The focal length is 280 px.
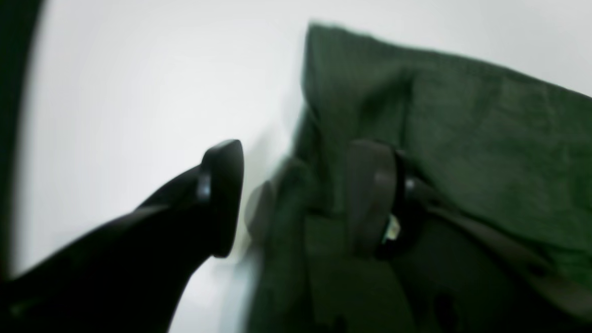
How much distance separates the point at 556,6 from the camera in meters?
0.177

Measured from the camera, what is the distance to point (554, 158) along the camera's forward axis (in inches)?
6.39

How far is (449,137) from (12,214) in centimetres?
24.2

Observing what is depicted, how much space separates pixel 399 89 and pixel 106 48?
0.529ft

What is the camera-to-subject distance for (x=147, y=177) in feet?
0.501

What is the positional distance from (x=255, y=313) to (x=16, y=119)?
163 millimetres

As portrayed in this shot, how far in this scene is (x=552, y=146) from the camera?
0.162 metres

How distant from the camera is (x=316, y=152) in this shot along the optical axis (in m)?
0.147

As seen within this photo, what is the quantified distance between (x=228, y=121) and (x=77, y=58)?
0.085 metres

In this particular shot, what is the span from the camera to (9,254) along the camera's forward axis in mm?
145

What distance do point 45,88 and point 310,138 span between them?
143mm

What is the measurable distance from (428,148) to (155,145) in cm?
15.2

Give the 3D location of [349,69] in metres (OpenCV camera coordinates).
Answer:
(0.029, -0.053, 0.150)

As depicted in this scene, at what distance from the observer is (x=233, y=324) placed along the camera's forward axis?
15.5cm

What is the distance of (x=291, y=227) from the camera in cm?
14.6

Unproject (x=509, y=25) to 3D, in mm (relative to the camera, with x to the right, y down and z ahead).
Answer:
(137, -91, 173)

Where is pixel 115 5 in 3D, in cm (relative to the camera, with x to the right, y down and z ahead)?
(-9.7, -8.7, 15.2)

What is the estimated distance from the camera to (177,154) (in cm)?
15.4
